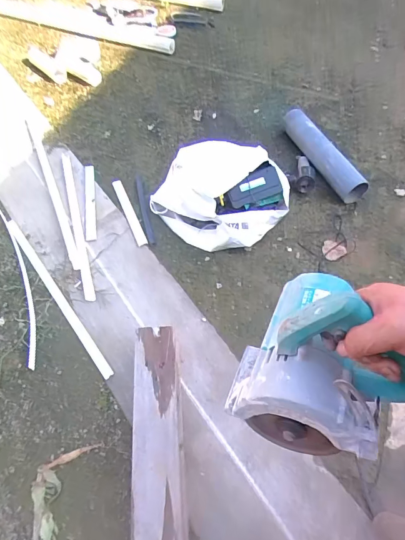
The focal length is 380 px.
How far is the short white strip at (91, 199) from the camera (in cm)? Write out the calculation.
Opposite edges: (88, 166), (91, 241)
Physical span ≈ 24.3 cm
Span in the image = √((91 - 88)² + (241 - 166)²) = 75 px
Distance from the camera = focal length × physical span / span in the image = 380 × 24.3 / 75 = 123.1 cm
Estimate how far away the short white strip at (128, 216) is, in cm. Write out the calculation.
Opposite edges: (115, 180), (144, 245)
Physical span ≈ 22.3 cm
Span in the image = √((144 - 115)² + (245 - 180)²) = 71 px
Distance from the camera = focal length × physical span / span in the image = 380 × 22.3 / 71 = 119.4 cm
